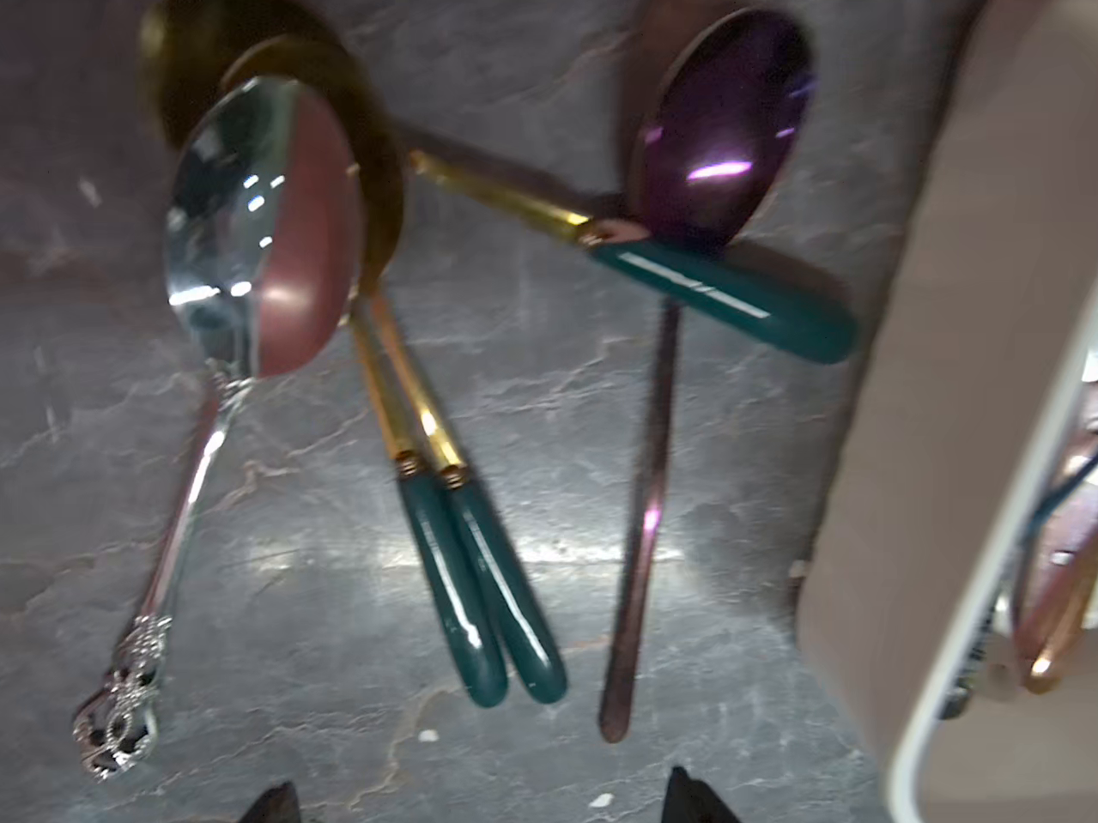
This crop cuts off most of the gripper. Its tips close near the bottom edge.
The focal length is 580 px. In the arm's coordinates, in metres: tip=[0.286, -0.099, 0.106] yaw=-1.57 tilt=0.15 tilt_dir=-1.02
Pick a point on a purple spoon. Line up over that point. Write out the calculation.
Purple spoon: pixel (721, 126)
Spot straight below the gripper: (450, 554)
Offset right in the picture: about 0.061 m
Offset up in the picture: about 0.103 m
Picture right, in the arm's axes = (cos(yaw), sin(yaw)) = (cos(-1.57), sin(-1.57)) = (0.001, -1.000)
Picture up, in the arm's axes = (-sin(yaw), cos(yaw)) = (1.000, 0.001)
Move = offset right * picture right + offset up * picture up = 0.061 * (0.001, -1.000) + 0.103 * (1.000, 0.001) = (0.103, -0.061) m
Goal = tip + move = (0.286, -0.099) + (0.103, -0.061) = (0.389, -0.160) m
Length of the move = sqrt(0.103^2 + (-0.061)^2) = 0.120 m
Lined up before the move (within 0.02 m)? 0.120 >= 0.02, so no
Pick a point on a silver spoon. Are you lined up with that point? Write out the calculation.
Silver spoon: pixel (221, 269)
Spot straight below the gripper: (450, 554)
Offset right in the picture: about -0.047 m
Offset up in the picture: about 0.077 m
Picture right, in the arm's axes = (cos(yaw), sin(yaw)) = (cos(-1.57), sin(-1.57)) = (0.001, -1.000)
Picture up, in the arm's axes = (-sin(yaw), cos(yaw)) = (1.000, 0.001)
Move = offset right * picture right + offset up * picture up = -0.047 * (0.001, -1.000) + 0.077 * (1.000, 0.001) = (0.077, 0.047) m
Goal = tip + move = (0.286, -0.099) + (0.077, 0.047) = (0.363, -0.052) m
Length of the move = sqrt(0.077^2 + 0.047^2) = 0.090 m
Lined up (within 0.02 m)? 0.090 >= 0.02, so no
